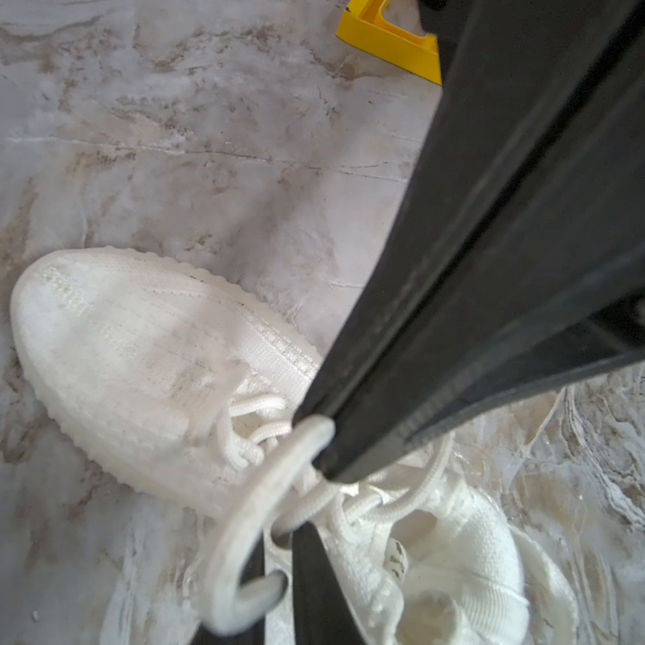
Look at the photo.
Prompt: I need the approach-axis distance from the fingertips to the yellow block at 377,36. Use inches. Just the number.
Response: 9.3

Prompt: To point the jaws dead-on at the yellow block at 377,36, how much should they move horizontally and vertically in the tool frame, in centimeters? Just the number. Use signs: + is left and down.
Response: -6.5, -14.6

